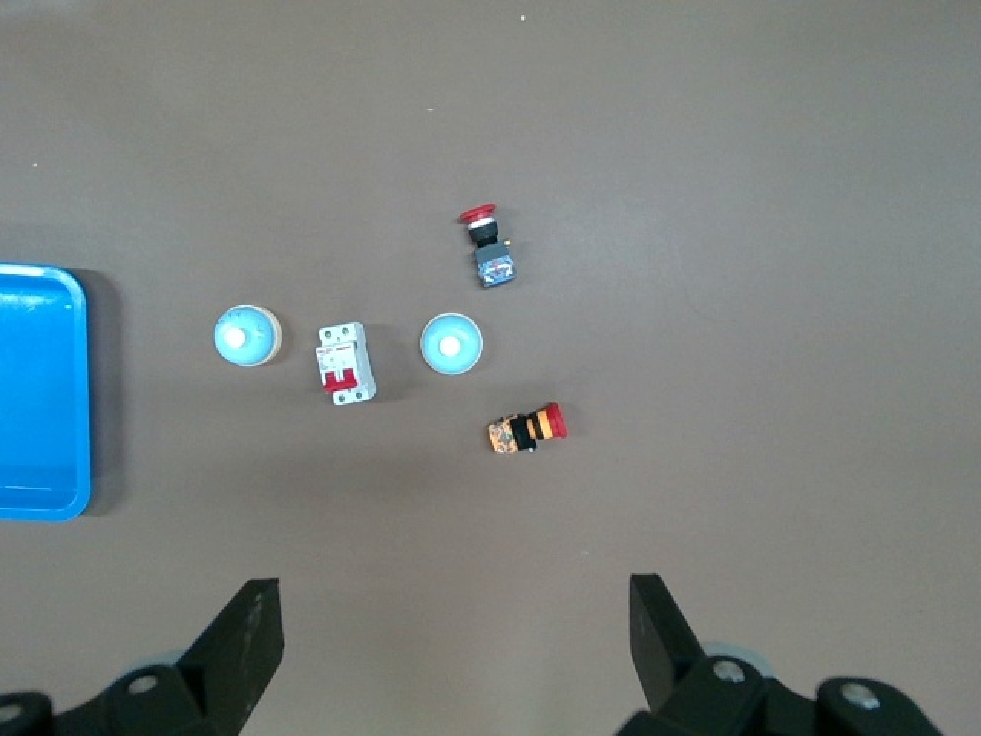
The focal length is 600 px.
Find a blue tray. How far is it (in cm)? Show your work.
Pixel: (46, 459)
Opposite edges: (45, 266), (45, 520)
Apparent size = 520 - 266 = 254 px
Real size: about 26.2 cm
Distance from the camera = focal length * real size / apparent size = 600 * 26.2 / 254 = 61.9 cm
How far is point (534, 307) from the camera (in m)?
0.620
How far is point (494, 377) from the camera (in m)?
0.629
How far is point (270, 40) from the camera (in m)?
0.585
